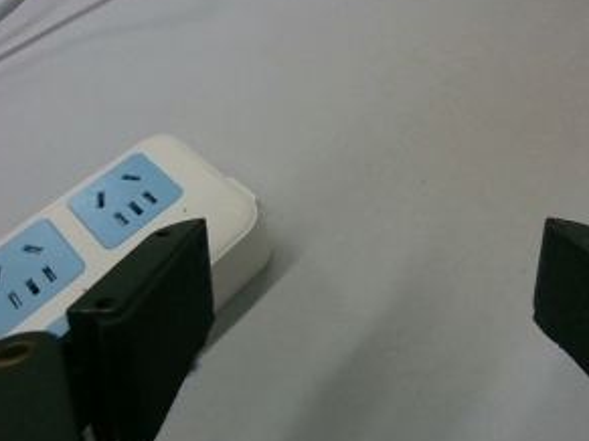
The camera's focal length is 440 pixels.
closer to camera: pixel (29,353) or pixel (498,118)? pixel (29,353)
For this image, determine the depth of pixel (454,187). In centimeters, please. roughly 19.1cm
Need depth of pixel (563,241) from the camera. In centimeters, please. roughly 8.2cm
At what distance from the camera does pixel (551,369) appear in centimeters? roughly 14.4cm
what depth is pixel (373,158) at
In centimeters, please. roughly 20.7cm
